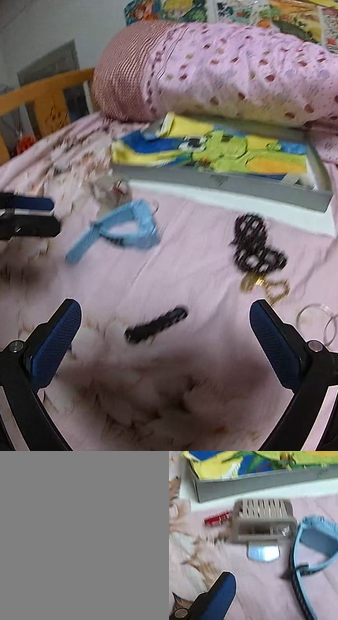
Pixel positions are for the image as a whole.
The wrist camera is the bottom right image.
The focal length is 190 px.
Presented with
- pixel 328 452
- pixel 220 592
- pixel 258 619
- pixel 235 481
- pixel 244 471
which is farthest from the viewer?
pixel 328 452

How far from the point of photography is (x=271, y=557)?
0.627 feet

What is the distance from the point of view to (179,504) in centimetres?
22.7

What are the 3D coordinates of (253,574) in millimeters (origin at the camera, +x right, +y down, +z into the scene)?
(-1, 37, 179)

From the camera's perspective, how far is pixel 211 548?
19.2 cm

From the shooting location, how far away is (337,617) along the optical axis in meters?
0.155

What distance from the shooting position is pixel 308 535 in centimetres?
19.3

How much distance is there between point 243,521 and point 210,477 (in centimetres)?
12.8

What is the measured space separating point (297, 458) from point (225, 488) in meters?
0.164

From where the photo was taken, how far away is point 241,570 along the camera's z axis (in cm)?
18.1

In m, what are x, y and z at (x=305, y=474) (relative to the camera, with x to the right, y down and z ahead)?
(0.073, -0.089, 0.253)

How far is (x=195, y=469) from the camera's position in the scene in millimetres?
208

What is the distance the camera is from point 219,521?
0.213m

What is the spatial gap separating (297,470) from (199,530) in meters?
0.150

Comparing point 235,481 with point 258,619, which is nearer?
point 258,619

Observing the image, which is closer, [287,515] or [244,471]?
[287,515]

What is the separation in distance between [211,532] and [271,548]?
0.224ft
